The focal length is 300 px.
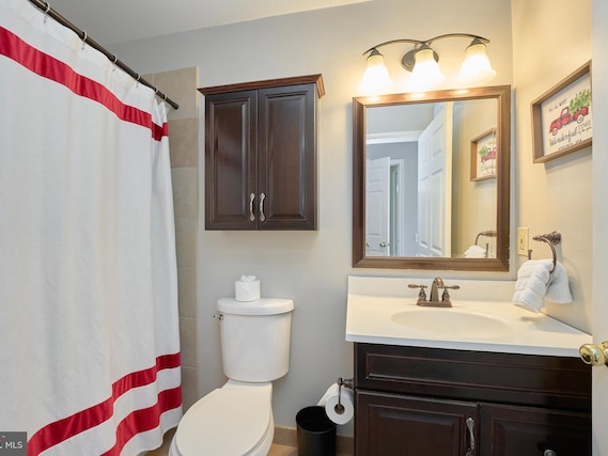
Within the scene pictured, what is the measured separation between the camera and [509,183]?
1.42 m

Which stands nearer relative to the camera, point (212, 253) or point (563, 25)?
point (563, 25)

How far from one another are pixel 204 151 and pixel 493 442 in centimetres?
172

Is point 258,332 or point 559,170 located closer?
point 559,170

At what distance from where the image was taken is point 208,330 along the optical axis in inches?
67.4

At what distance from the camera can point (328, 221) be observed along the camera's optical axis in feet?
5.18

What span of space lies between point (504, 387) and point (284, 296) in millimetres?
1007

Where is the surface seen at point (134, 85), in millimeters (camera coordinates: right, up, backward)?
(-810, 676, -1386)

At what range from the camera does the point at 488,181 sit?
1.45 metres

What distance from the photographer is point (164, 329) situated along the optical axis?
151cm

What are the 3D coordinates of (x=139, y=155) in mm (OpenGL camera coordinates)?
(-772, 340, -1364)

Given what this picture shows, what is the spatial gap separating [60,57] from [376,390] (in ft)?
5.16

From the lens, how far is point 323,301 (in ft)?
5.21

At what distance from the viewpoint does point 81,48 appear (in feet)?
3.61

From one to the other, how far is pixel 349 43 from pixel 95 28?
147 centimetres

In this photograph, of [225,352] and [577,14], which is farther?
[225,352]

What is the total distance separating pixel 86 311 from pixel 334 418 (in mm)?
1021

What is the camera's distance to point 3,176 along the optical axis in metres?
0.84

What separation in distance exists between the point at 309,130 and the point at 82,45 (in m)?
0.96

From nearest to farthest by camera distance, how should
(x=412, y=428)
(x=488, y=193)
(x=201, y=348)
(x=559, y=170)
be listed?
(x=412, y=428) < (x=559, y=170) < (x=488, y=193) < (x=201, y=348)

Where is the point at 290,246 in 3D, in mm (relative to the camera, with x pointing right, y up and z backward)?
(-78, -99, -1619)

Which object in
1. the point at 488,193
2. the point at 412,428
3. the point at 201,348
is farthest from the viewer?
the point at 201,348

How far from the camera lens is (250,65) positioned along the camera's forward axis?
1.66m
